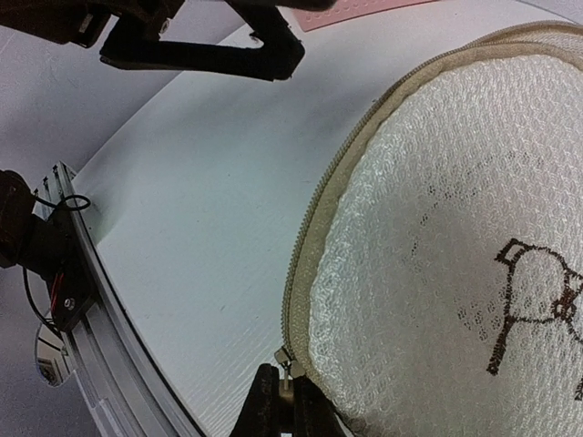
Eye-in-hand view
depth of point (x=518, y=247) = 7.0 cm
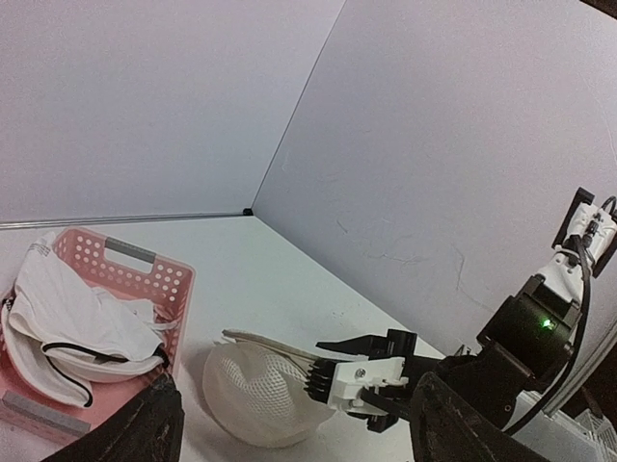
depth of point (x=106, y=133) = 55.1 cm
